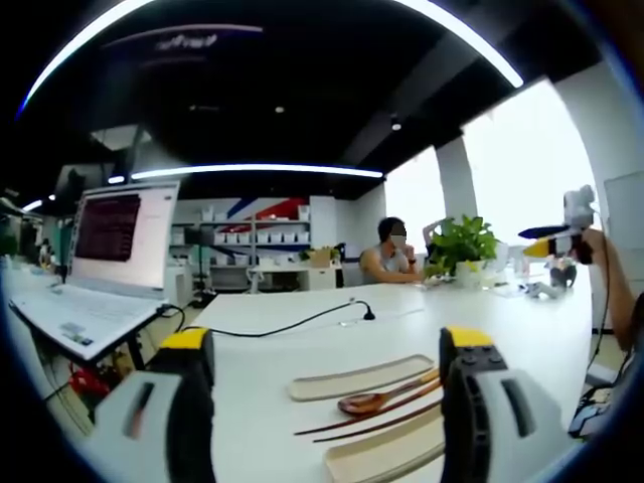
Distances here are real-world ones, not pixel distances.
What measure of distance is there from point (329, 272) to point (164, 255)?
259.2cm

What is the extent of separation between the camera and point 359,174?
4.189 metres

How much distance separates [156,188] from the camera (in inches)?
13.17

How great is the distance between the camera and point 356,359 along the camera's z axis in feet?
1.143

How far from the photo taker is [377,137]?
2.983m

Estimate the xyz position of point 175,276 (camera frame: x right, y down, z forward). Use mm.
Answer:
(-2377, 593, 2649)

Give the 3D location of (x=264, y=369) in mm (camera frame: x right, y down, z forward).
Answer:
(-111, 232, 308)

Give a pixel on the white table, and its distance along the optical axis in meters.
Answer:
(302, 342), 0.442 meters

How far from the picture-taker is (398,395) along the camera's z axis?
0.219m

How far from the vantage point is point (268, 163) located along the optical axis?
351.1 cm

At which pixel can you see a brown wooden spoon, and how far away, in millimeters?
[367,404], 200 millimeters

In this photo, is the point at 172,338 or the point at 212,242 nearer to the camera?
the point at 172,338

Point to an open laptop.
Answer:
(116, 242)

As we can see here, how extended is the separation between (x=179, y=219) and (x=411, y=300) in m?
5.175

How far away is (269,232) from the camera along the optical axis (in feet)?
15.710

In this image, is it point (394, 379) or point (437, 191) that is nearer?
point (394, 379)

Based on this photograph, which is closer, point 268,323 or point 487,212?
point 268,323

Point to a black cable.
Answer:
[294, 323]

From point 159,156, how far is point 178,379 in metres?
4.161

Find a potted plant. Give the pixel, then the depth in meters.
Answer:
[463, 246], 0.875 meters

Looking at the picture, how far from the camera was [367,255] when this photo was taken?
5.186 ft

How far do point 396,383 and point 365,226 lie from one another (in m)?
4.882
